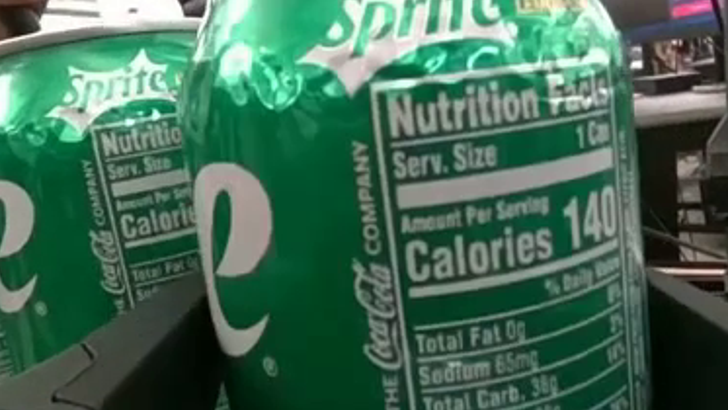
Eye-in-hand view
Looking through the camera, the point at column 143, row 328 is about 8.0 cm away.
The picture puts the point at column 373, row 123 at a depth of 6.9 cm.
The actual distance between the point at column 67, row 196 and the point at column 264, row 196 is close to 5.5 cm.
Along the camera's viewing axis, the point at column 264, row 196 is 7.5 cm out.
